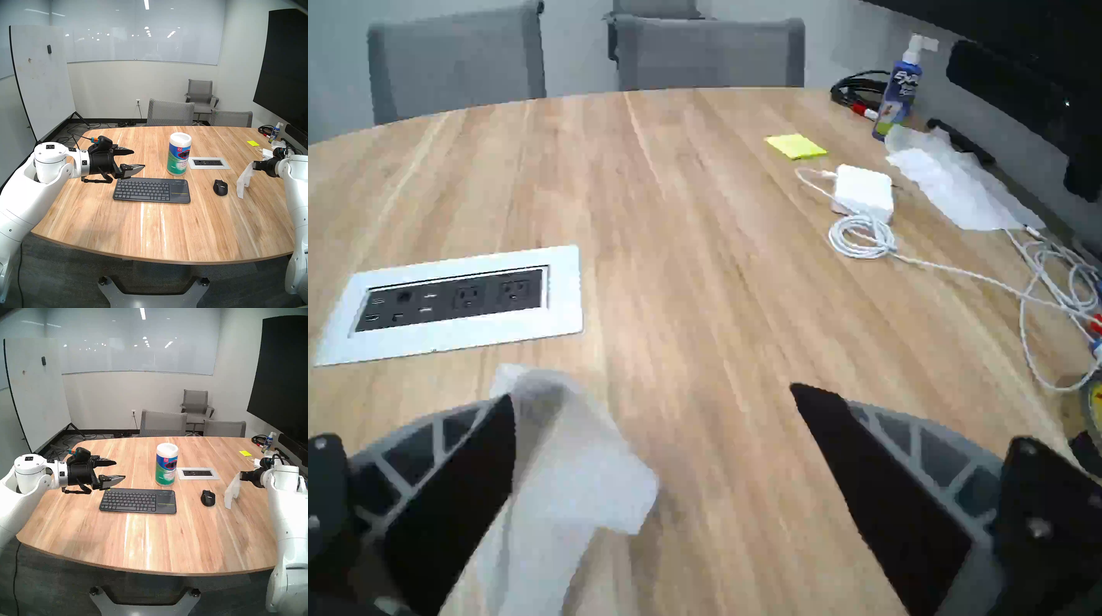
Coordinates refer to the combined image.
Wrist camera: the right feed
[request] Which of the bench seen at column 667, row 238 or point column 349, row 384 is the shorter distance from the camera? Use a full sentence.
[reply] Weighing the bench seen at column 667, row 238 against point column 349, row 384 for camera distance, the nearer is point column 349, row 384.
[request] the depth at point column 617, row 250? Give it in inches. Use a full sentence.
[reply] Point column 617, row 250 lies at roughly 15.4 inches from the camera.
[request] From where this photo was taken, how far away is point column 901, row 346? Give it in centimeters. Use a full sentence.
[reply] Point column 901, row 346 lies at roughly 33.6 centimeters from the camera.
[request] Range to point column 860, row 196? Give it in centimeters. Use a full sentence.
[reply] From where the picture was taken, point column 860, row 196 is about 46.6 centimeters away.
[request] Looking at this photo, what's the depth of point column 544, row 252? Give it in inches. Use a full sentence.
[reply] The camera sees point column 544, row 252 at a depth of 14.8 inches.
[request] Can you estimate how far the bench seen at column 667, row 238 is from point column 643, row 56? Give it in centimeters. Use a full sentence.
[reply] The Euclidean distance from point column 643, row 56 to the bench seen at column 667, row 238 measures 57.4 centimeters.
